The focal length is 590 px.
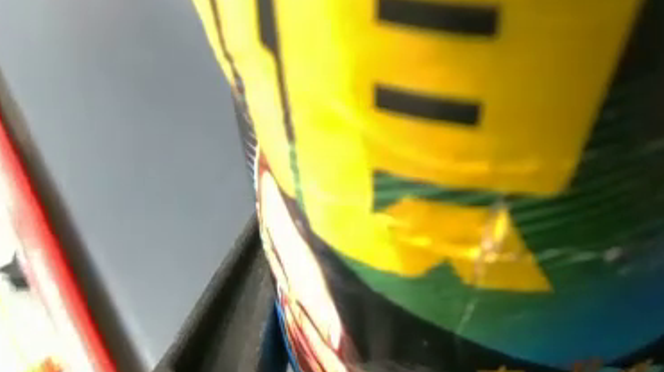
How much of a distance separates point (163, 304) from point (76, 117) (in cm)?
11.5

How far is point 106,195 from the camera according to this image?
0.810ft

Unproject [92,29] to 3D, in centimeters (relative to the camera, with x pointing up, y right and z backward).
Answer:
(8.0, -12.2, -32.5)

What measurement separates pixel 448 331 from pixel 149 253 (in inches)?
7.35

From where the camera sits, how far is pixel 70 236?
9.25 inches

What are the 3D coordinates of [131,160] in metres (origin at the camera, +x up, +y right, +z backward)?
(0.010, -0.083, -0.259)

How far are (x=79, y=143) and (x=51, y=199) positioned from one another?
0.031 meters

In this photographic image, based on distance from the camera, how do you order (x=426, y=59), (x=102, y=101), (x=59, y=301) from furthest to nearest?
1. (x=102, y=101)
2. (x=59, y=301)
3. (x=426, y=59)

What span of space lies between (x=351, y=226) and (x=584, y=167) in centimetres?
2.0

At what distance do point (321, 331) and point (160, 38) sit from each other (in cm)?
27.7

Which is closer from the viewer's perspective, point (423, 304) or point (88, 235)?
point (423, 304)

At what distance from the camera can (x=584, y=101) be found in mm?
38

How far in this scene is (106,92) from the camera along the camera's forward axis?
29.0 cm

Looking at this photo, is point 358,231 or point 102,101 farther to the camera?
point 102,101

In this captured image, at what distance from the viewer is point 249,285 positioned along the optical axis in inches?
3.95

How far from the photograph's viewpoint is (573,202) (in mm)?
44

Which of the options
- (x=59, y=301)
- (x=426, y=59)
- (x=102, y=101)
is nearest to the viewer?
(x=426, y=59)

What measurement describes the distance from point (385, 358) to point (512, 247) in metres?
0.024

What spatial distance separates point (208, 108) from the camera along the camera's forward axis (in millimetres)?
277

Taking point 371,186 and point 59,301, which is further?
point 59,301

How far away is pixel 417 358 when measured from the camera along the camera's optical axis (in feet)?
0.202

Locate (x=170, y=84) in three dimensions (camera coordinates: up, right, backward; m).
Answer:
(0.047, -0.075, -0.290)

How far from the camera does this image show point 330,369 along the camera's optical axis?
74mm
